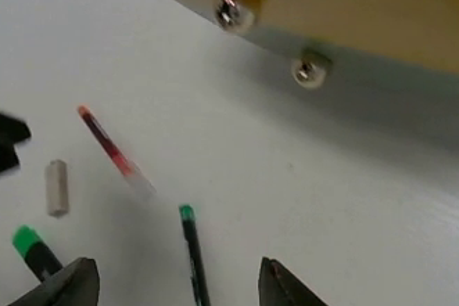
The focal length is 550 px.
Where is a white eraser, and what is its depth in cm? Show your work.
Position in the image: (57, 173)
Edge pixels: (55, 161), (58, 216)
Apparent span = √((58 − 55)² + (216 − 161)²) = 55 px
Actual span ≈ 5.6 cm
Depth = focal length × actual span ÷ apparent span = 550 × 5.6 ÷ 55 = 56.0 cm
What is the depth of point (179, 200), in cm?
43.9
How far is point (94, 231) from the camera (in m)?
0.499
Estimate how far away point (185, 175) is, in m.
0.441
